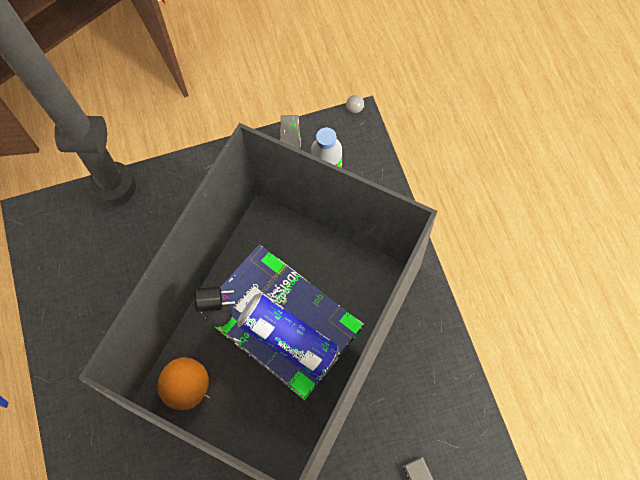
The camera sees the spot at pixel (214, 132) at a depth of 221.3 cm.
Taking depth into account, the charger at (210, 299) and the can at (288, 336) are 11.8 cm apart.
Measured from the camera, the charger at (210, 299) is 99.9 cm away.
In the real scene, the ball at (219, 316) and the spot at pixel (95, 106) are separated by 143.9 cm, point to point.
